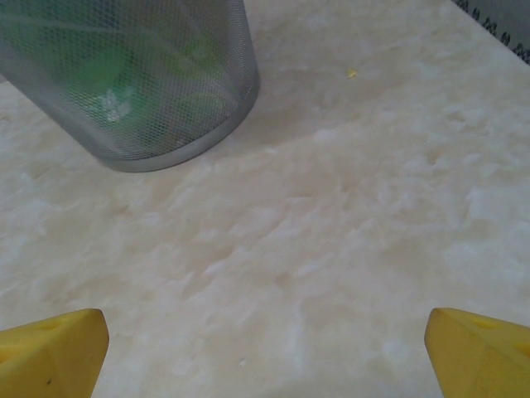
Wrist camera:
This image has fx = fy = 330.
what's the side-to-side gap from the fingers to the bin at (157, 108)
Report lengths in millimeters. 86 mm left
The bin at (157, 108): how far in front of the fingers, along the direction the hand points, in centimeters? 20.0 cm
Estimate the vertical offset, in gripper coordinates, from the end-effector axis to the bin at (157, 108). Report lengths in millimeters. 27 mm up
